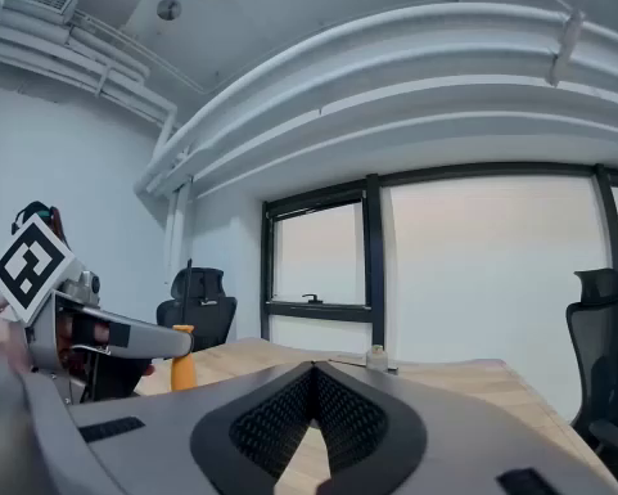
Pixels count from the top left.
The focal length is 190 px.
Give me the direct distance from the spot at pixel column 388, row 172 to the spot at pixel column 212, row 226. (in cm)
139.3

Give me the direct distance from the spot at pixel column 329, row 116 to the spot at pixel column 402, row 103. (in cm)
38.9

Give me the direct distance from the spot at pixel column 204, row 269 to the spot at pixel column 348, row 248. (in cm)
86.9

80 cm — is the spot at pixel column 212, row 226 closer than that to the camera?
no

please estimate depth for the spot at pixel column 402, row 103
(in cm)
81.8

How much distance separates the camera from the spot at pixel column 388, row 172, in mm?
1155

